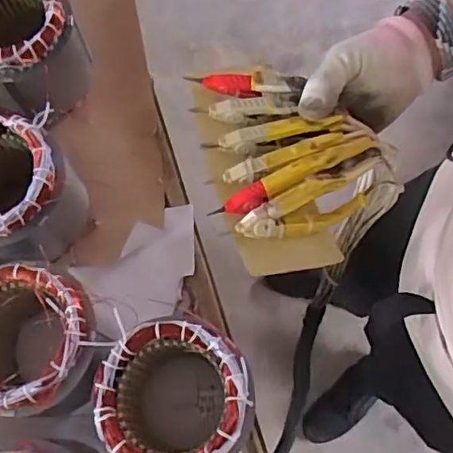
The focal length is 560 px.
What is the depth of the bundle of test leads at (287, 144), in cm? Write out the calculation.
Endpoints: (202, 147), (390, 147)
Real span ≈ 14.0 cm
Span in the image = 390 − 202 = 188 px
Depth = focal length × real span / span in the image = 560 × 14.0 / 188 = 41.7 cm
